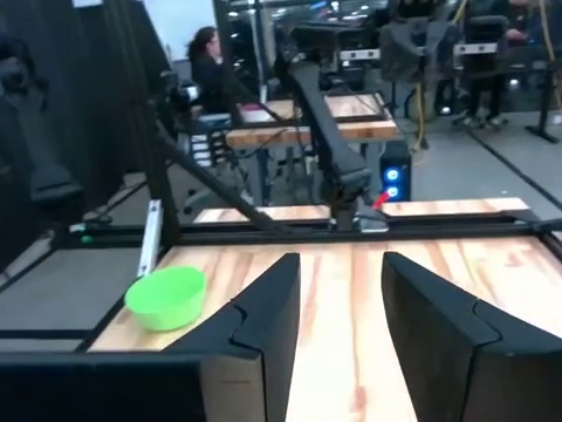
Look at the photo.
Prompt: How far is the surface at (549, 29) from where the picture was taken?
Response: Estimated at 4.37 m.

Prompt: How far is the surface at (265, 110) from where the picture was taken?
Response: Estimated at 2.06 m.

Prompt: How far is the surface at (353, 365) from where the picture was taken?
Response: Estimated at 0.47 m.

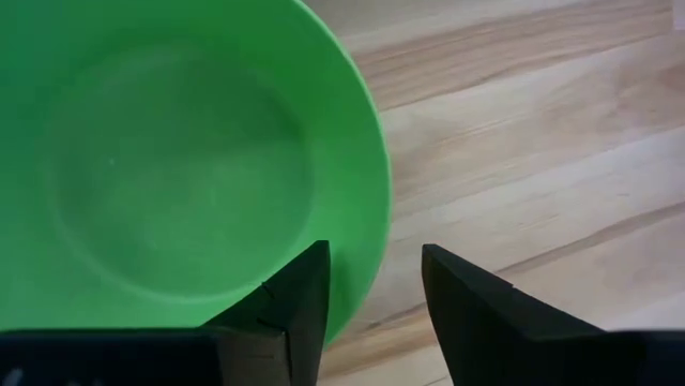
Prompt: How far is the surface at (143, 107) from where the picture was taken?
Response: Estimated at 0.12 m.

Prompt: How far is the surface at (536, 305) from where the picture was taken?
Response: Estimated at 0.07 m.

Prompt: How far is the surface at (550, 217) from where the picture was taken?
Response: Estimated at 0.16 m.

